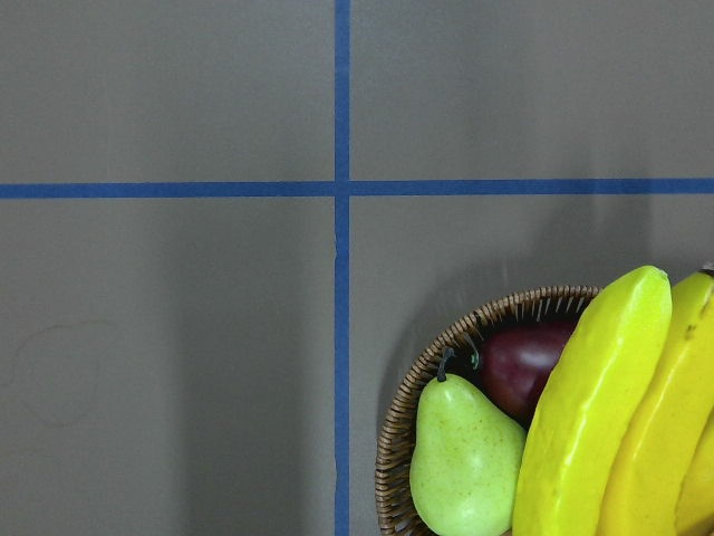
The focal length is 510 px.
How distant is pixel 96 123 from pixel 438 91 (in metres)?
0.234

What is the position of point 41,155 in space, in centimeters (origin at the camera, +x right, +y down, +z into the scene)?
(-21.8, -7.6, 35.5)

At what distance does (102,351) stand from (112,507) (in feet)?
0.360

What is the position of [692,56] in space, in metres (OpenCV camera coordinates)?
(0.219, -0.137, 0.335)

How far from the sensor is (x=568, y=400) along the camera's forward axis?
0.797ft

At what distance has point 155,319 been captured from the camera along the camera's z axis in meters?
0.354

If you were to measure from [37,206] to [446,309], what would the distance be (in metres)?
0.291

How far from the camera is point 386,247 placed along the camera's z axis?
346mm

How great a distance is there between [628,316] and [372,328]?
16.4 cm

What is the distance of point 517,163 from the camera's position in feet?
1.120

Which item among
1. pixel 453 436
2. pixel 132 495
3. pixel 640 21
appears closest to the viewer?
pixel 453 436

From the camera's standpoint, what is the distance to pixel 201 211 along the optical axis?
1.151 feet

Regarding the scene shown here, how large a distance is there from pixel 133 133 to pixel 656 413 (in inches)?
13.87

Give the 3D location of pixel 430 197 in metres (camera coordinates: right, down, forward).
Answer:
(0.049, -0.046, 0.344)

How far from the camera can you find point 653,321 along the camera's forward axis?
9.04 inches

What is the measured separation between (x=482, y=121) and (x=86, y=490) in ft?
1.222

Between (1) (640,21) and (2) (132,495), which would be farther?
(2) (132,495)

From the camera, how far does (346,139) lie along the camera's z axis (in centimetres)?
34.6

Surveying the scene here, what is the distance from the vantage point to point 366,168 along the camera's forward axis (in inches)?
13.61

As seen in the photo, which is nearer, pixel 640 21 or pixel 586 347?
pixel 586 347

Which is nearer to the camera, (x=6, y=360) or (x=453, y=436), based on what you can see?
(x=453, y=436)

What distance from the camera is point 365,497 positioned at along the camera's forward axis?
0.351 meters

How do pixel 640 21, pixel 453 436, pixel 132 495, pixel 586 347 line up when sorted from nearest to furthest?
pixel 586 347
pixel 453 436
pixel 640 21
pixel 132 495
